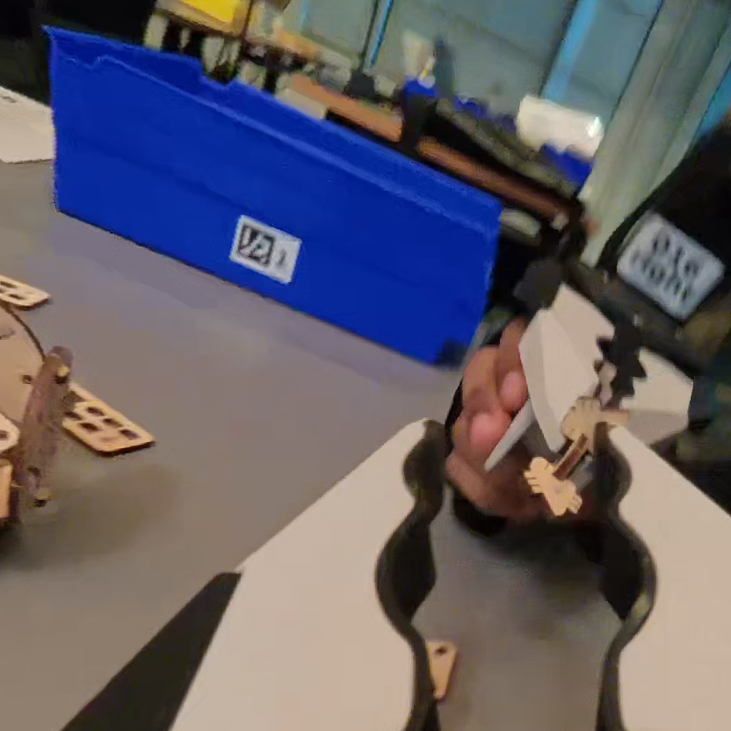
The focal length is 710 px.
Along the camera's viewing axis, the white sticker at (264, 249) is 52cm out.
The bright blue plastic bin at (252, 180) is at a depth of 51cm.
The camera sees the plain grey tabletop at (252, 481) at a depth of 31cm.
